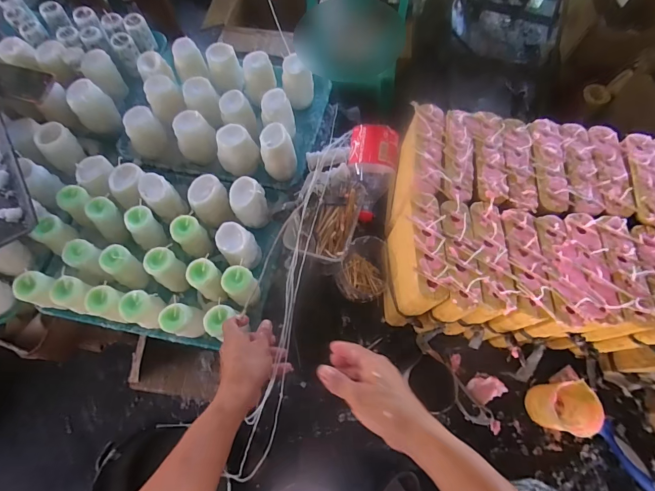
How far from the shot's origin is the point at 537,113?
170.6cm

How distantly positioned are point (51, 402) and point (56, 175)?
3.132ft

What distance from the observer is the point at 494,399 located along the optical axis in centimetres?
64.0

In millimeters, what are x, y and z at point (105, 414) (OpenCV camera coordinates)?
(-792, 604, 1326)

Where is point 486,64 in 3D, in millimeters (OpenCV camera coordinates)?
(802, -912, 1873)

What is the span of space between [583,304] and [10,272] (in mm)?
977

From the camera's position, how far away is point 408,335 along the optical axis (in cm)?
66.8

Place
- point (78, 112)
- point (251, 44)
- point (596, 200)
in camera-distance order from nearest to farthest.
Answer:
point (596, 200)
point (78, 112)
point (251, 44)

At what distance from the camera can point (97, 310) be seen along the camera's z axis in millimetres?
630

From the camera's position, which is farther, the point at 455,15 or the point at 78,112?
the point at 455,15

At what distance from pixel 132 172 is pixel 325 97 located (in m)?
0.477

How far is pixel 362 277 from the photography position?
0.681 m

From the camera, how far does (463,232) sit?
1.739 feet

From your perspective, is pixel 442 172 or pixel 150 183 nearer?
pixel 442 172

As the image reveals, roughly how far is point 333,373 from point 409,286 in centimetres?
17.6

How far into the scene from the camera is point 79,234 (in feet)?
2.534

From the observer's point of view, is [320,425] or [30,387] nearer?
[320,425]

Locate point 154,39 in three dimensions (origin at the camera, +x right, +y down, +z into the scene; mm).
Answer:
(-438, -524, 942)

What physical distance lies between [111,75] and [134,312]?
59.3 cm

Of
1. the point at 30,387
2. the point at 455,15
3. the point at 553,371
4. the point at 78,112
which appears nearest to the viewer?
the point at 553,371

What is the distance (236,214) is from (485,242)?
45.5cm

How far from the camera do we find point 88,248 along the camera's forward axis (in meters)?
0.671

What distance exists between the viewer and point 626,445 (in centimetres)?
60.2
